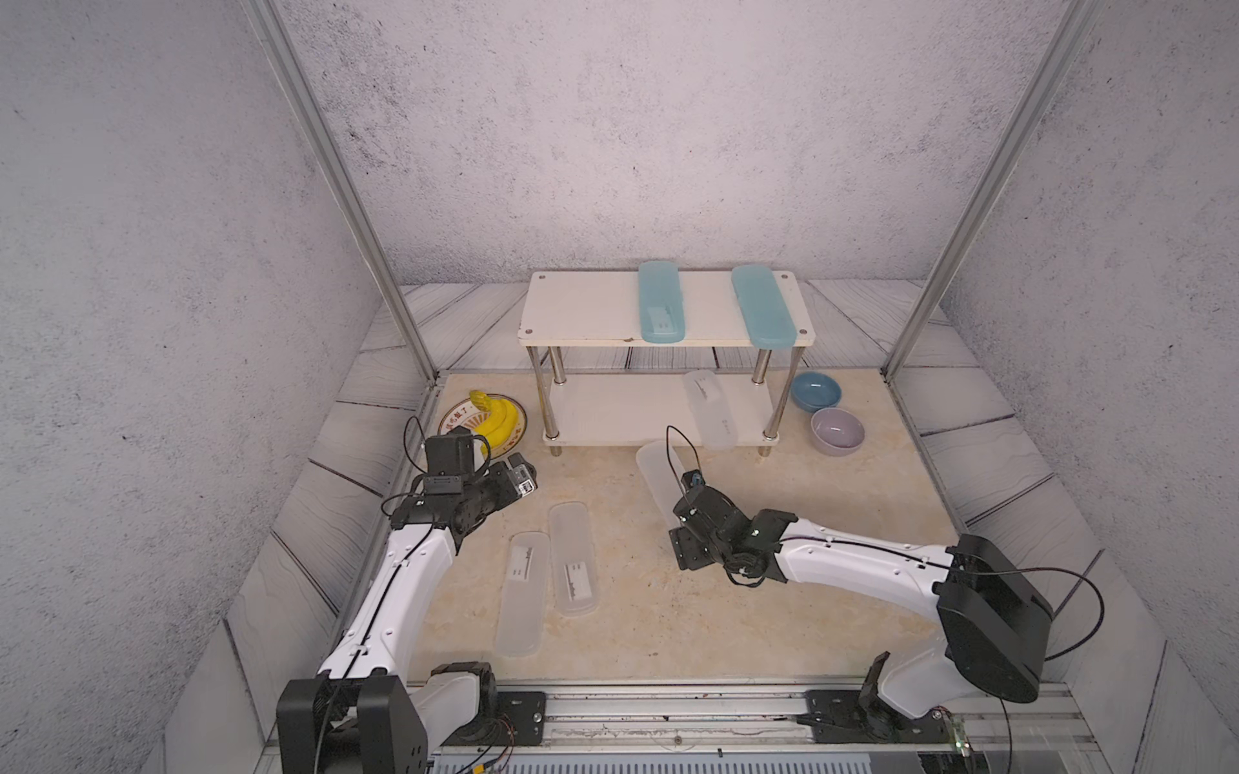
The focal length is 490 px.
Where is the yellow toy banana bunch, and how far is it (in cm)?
(498, 422), 106.5 cm
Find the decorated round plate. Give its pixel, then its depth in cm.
(463, 413), 114.5 cm
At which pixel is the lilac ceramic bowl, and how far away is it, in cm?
(835, 431), 108.1 cm
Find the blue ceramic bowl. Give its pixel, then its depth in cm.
(812, 391), 116.9 cm
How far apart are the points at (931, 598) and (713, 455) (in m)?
0.632
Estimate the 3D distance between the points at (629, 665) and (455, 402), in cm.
69.8
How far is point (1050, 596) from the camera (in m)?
0.813
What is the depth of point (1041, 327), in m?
0.812
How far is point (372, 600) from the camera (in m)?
0.473
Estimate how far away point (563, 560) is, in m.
0.906
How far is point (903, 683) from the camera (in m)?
0.592
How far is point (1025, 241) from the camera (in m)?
0.851
